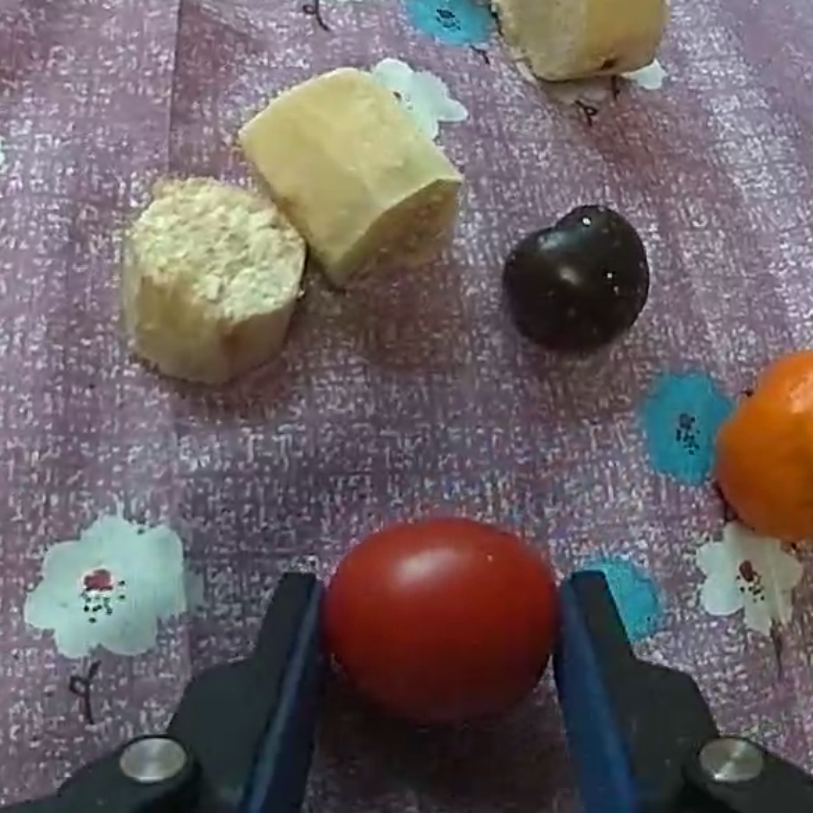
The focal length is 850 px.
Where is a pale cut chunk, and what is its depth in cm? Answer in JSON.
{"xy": [337, 146], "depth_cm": 13.7}
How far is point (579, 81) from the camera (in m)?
0.199
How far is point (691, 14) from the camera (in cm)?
22.5
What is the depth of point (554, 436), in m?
0.153
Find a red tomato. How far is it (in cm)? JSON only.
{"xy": [437, 622], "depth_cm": 10.6}
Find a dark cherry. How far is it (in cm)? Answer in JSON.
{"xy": [576, 278], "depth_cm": 14.8}
